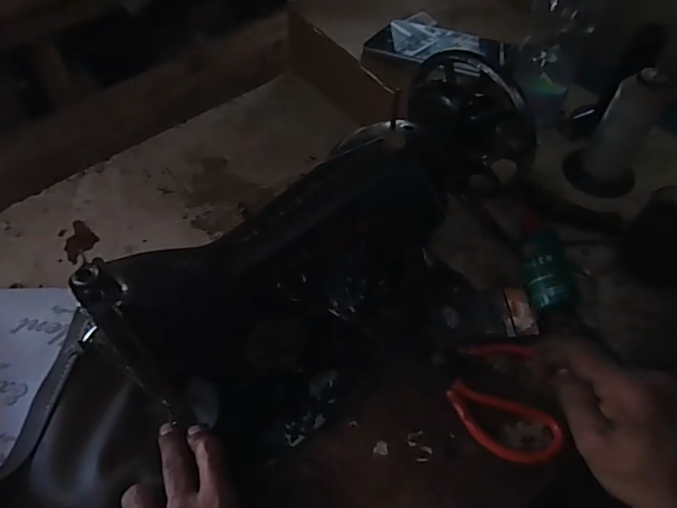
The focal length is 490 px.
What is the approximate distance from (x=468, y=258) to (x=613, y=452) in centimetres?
24.8

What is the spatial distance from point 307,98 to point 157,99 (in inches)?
9.15

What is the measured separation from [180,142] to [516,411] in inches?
19.44

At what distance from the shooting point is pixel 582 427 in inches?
12.89

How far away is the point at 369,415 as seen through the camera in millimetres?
428

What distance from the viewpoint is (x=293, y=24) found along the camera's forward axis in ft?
2.133

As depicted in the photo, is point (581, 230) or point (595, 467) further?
point (581, 230)

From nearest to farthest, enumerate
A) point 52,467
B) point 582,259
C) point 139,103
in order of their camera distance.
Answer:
point 52,467
point 582,259
point 139,103

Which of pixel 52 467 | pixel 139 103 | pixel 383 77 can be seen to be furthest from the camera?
pixel 139 103

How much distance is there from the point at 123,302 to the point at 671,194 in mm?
487

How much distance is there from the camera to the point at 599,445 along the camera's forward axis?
12.54 inches

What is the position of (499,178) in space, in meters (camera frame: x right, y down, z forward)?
(0.140, -0.066, 0.430)

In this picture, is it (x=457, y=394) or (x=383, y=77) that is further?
(x=383, y=77)

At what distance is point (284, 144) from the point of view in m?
0.612

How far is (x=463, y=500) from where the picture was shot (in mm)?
390

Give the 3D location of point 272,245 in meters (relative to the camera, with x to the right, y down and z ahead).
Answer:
(-0.044, -0.006, 0.334)

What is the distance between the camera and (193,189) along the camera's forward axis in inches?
22.89

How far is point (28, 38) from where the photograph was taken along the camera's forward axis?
566 millimetres

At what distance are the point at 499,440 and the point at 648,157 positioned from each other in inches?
16.40

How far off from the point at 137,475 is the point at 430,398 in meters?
0.243

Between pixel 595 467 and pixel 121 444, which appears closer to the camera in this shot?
pixel 595 467

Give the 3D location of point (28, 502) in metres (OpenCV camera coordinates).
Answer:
(-0.225, 0.181, 0.359)

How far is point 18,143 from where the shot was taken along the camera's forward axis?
2.056ft
